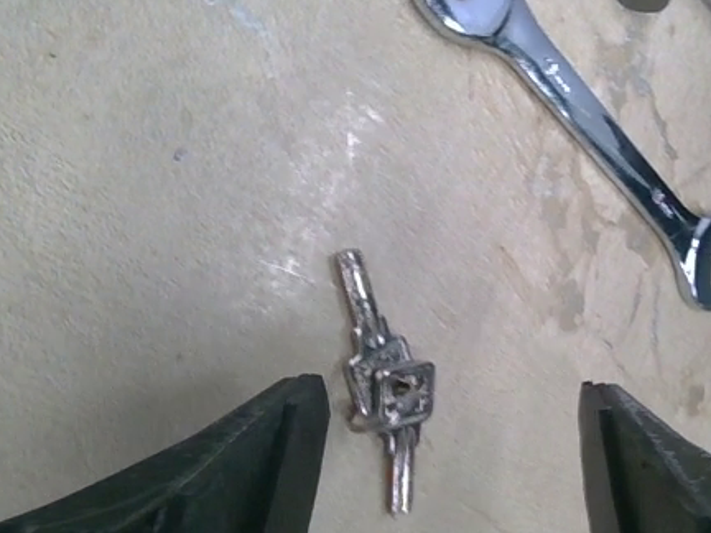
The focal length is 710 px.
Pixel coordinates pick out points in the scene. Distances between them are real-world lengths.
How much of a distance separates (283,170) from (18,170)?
52 millimetres

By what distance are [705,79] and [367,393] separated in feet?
0.568

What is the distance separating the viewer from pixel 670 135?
9.27 inches

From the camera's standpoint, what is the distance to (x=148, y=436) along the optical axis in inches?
6.16

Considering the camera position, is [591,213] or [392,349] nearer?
[392,349]

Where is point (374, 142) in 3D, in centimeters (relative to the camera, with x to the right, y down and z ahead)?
(0.5, -3.1, 17.9)

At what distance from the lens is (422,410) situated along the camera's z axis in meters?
0.187

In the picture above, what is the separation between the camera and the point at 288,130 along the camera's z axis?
168 mm

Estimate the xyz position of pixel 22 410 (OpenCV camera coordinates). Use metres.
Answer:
(-0.061, 0.027, 0.145)

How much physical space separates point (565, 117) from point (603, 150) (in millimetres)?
18

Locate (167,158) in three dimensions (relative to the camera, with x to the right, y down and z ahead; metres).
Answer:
(-0.038, -0.022, 0.155)

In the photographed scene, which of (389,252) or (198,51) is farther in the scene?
(389,252)

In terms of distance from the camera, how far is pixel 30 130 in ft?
0.472

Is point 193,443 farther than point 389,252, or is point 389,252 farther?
point 389,252

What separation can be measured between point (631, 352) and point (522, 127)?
8.8 cm

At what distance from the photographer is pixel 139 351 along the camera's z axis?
0.155 m

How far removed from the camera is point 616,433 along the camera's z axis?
0.104 m

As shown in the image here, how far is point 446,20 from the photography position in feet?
0.596

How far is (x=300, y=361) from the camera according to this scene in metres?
0.172

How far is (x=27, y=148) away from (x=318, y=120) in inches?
2.34

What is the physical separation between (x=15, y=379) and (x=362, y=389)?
7.3 centimetres

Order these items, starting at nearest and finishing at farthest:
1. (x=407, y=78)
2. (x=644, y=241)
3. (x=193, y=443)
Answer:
(x=193, y=443) < (x=407, y=78) < (x=644, y=241)

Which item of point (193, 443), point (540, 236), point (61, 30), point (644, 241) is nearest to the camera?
point (193, 443)
